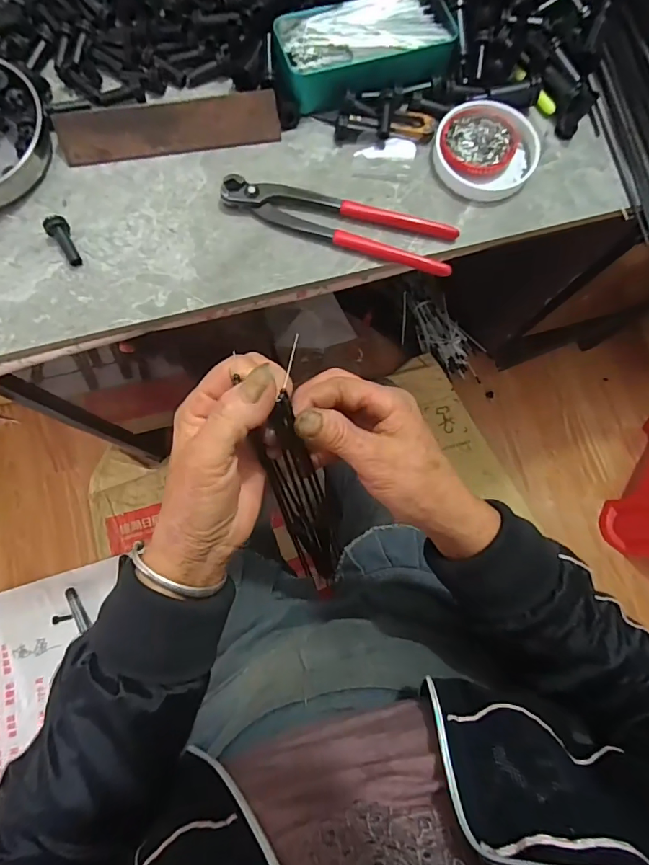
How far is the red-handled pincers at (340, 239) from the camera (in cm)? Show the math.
Endpoints: (222, 181), (453, 240)
Actual span ≈ 19.8 cm
Apparent span = √((453 − 222)² + (240 − 181)²) = 238 px
Focal length ≈ 440 px
Distance from the camera = focal length × actual span / apparent span = 440 × 19.8 / 238 = 36.6 cm
